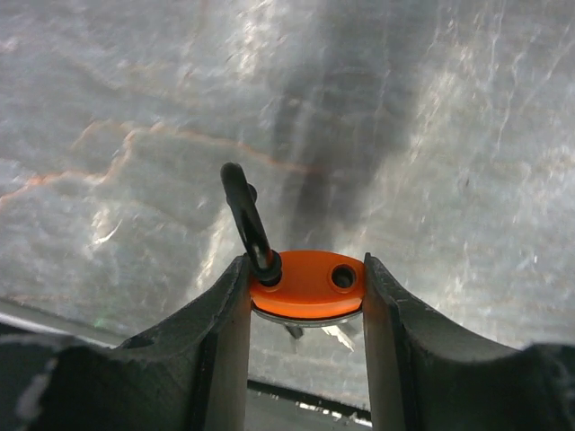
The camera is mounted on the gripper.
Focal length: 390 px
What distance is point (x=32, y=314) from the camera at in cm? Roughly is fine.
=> about 28 cm
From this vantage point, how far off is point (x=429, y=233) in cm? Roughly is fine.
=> about 17 cm
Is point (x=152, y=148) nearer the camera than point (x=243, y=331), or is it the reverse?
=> point (x=243, y=331)
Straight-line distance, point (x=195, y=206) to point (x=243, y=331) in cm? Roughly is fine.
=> about 10 cm
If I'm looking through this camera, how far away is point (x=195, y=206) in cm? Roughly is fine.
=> about 19 cm
